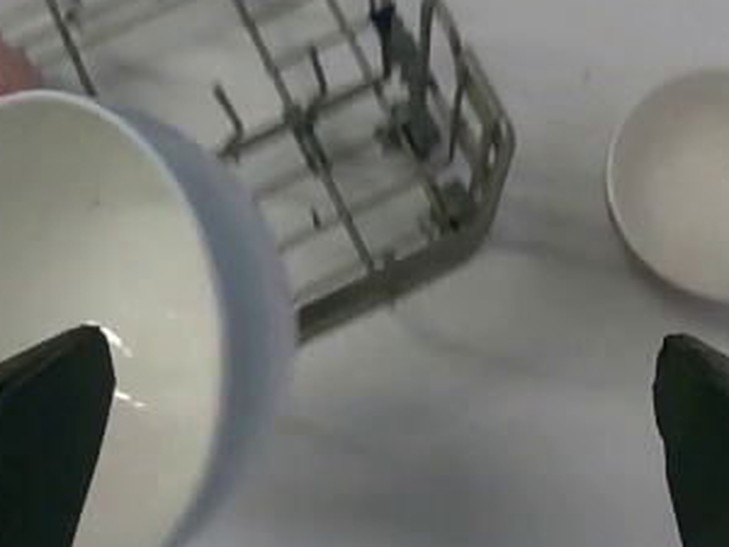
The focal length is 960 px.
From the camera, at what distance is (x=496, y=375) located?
1.595 ft

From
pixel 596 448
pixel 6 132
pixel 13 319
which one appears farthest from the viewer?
pixel 596 448

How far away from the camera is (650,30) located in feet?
1.710

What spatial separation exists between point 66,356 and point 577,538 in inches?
15.05

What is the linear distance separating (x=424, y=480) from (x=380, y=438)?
3.0cm

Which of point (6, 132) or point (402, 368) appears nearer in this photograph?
point (6, 132)

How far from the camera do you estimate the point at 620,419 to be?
1.571ft

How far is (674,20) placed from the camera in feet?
1.712

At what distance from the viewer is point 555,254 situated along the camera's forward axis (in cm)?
49.7

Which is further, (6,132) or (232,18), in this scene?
(232,18)

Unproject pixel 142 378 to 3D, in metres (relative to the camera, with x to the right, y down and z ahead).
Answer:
(-0.058, 0.027, 0.256)

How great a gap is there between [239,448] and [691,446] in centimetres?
11.6

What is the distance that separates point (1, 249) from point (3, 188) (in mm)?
17

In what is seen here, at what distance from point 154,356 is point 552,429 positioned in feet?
0.906

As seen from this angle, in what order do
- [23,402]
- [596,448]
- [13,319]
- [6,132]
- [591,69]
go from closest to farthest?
[23,402]
[6,132]
[13,319]
[596,448]
[591,69]

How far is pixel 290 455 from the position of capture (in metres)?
0.483

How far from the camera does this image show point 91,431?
5.72 inches

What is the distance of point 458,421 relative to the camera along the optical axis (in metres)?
0.483

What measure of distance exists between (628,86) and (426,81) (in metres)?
0.139

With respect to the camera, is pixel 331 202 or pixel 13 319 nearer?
pixel 13 319

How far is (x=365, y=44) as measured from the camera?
514 millimetres

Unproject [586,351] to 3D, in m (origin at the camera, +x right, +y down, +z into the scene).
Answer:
(0.114, 0.040, 0.486)

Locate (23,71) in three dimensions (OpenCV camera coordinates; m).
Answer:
(-0.149, -0.089, 0.423)
